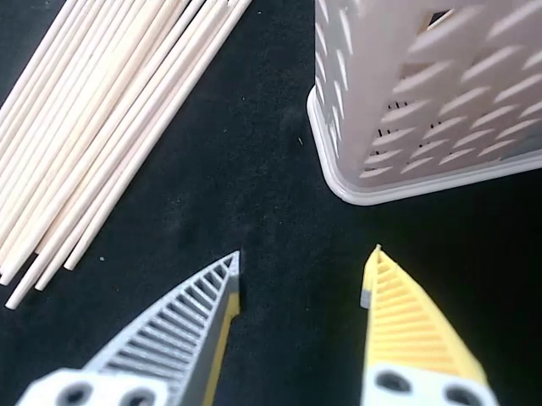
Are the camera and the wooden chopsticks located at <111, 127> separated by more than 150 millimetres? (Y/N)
Y
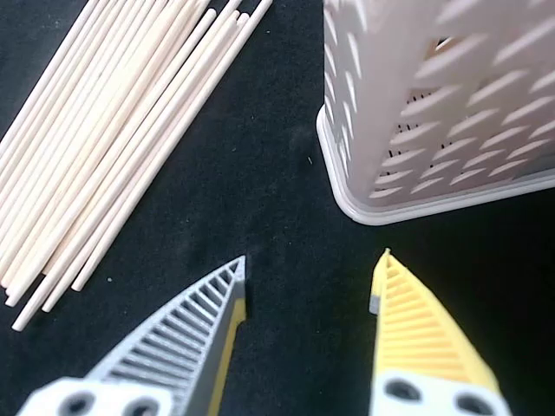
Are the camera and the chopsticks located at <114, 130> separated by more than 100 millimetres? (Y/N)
Y
